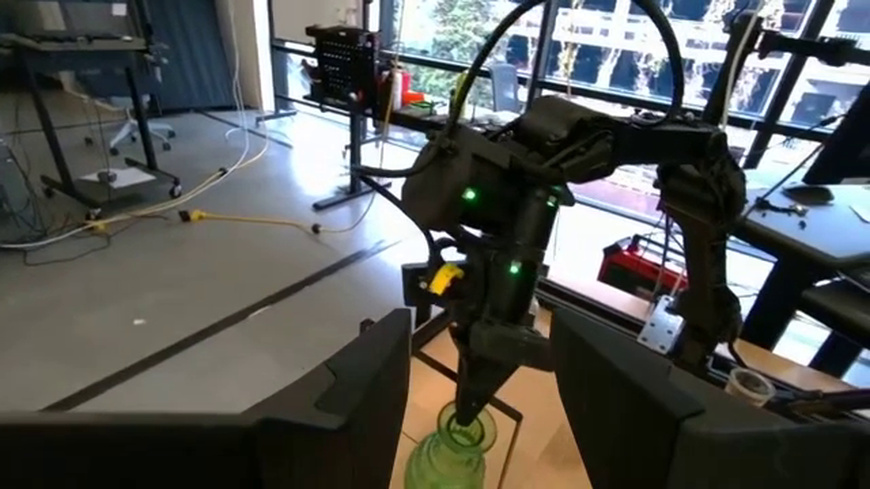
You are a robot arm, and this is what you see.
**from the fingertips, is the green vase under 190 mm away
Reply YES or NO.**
NO.

